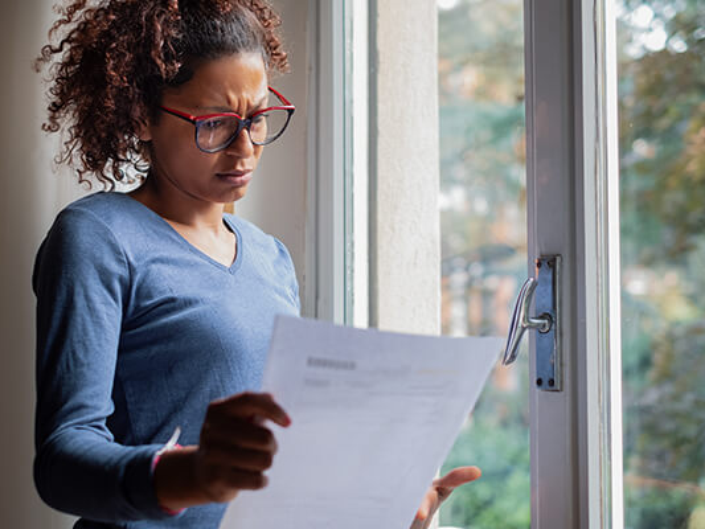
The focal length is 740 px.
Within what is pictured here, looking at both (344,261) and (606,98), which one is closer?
(606,98)

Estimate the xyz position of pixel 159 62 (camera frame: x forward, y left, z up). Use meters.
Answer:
(0.91, 0.24, 0.25)

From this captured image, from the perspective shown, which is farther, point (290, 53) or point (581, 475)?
point (290, 53)

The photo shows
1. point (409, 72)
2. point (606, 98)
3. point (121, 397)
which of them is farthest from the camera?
point (409, 72)

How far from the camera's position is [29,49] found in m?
1.16

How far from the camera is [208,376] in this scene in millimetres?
877

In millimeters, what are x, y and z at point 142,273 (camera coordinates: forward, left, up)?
(866, 243, -10)

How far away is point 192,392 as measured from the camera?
2.85 feet

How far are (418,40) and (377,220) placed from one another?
369 millimetres

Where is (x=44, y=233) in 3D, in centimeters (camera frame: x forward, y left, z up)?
(117, 48, 5)

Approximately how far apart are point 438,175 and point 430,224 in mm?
100

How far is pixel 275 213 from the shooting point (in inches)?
60.5

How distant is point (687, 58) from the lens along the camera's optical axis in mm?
950

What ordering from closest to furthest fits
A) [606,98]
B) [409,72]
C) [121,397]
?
[121,397], [606,98], [409,72]

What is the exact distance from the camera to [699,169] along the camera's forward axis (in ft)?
3.07

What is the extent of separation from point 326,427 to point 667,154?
0.63 metres

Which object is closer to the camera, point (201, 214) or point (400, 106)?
point (201, 214)

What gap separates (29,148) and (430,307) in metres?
0.76

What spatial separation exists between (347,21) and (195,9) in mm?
634

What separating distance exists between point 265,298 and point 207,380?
155 mm

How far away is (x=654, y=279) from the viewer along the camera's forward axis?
0.98 meters

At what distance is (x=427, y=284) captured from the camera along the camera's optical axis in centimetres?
146

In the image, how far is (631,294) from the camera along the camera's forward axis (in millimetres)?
1000
